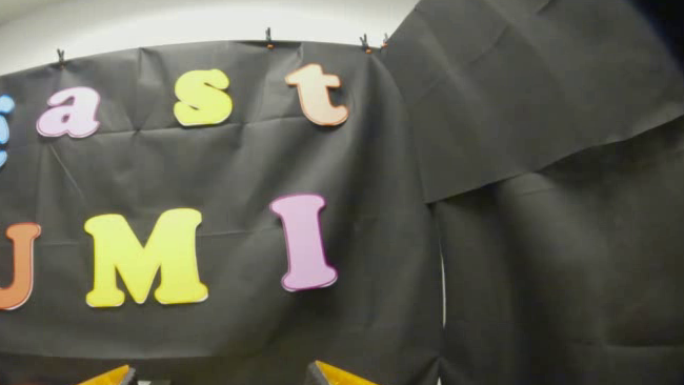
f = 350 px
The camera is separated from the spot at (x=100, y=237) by 78.5 cm.
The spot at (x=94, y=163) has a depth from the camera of 85.6 cm.
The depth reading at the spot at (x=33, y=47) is 105.3 cm.
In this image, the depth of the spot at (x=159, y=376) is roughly 68.4 cm.
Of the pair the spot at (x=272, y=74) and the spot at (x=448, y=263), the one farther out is the spot at (x=272, y=74).
